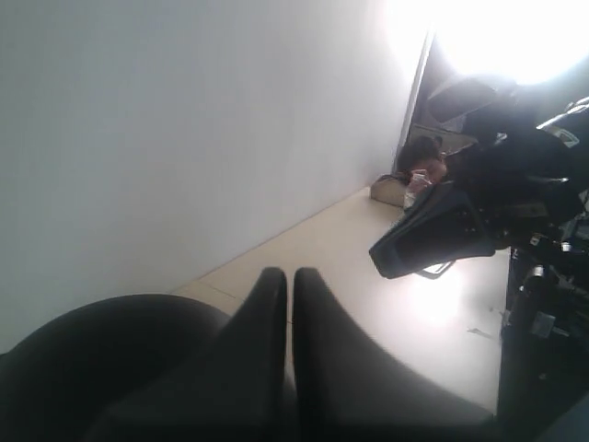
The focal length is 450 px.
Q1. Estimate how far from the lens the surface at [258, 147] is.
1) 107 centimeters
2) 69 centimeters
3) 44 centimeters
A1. 1

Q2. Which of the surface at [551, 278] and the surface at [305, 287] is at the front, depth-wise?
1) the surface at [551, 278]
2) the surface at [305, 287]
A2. 2

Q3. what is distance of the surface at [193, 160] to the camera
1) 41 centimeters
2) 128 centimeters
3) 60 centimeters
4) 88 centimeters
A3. 4

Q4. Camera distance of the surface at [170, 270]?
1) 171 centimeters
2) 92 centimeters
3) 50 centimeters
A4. 2

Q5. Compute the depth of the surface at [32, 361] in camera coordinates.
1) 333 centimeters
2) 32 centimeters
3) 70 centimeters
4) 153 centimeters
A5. 2

